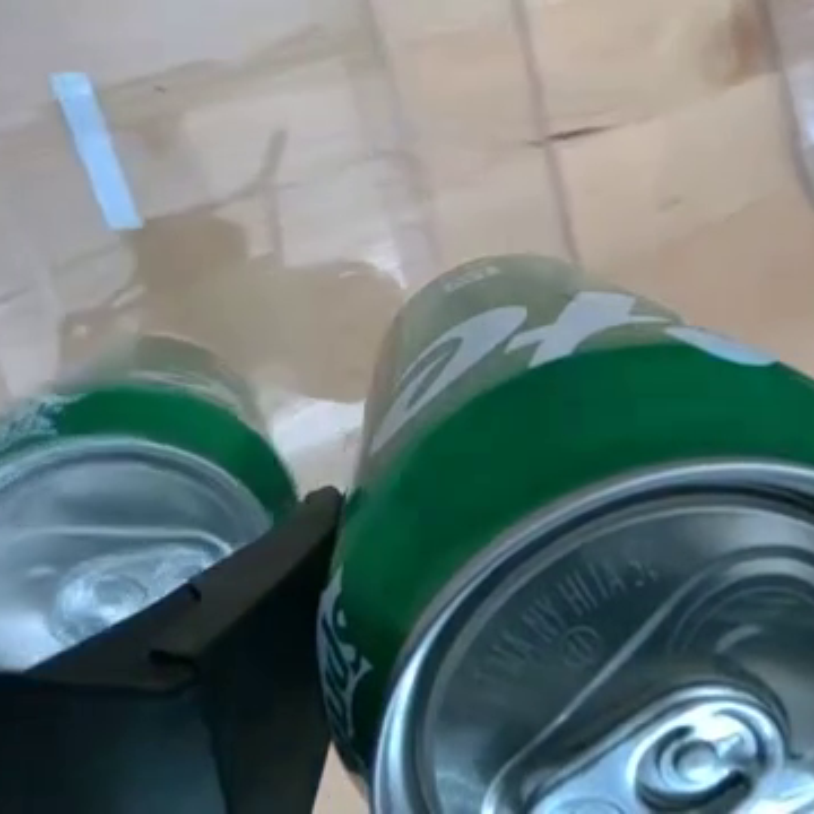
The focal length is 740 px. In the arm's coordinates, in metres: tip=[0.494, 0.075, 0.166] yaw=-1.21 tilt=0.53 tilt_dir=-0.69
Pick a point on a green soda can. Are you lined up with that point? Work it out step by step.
Green soda can: at (654, 622)
Where the gripper would land: (590, 528)
Offset right in the image: about -0.015 m (measured parallel to the ground, though from here the point appears right of the landing spot)
Offset up in the image: about 0.002 m
Image right, in the arm's axes = (cos(yaw), sin(yaw)) = (cos(-1.21), sin(-1.21)) = (0.353, -0.936)
Image up, in the arm's axes = (-sin(yaw), cos(yaw)) = (0.936, 0.353)
Move = offset right * image right + offset up * image up = -0.015 * (0.353, -0.936) + 0.002 * (0.936, 0.353) = (-0.003, 0.015) m
Goal = tip + move = (0.494, 0.075) + (-0.003, 0.015) = (0.491, 0.090) m
Length of the move = sqrt((-0.003)^2 + 0.015^2) = 0.015 m
Lined up (within 0.02 m)? 0.015 < 0.02, so yes
